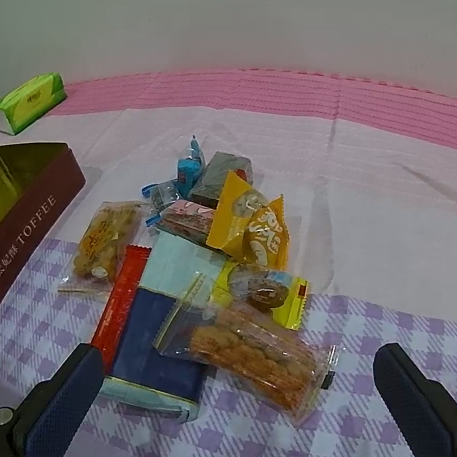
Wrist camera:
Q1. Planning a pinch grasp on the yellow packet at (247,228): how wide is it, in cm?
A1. 5.3 cm.

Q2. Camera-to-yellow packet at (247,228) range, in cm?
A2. 21.5 cm.

